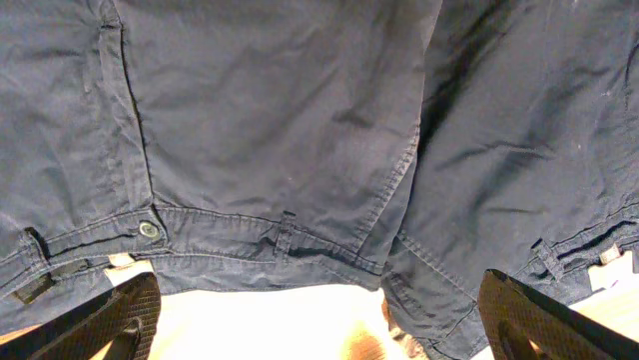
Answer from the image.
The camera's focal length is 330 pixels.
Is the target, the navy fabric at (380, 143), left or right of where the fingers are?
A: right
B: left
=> A
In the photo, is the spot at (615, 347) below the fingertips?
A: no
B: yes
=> B
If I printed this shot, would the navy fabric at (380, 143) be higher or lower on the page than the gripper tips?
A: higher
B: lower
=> A
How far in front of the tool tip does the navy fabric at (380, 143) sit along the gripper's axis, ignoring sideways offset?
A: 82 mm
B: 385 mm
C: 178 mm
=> C
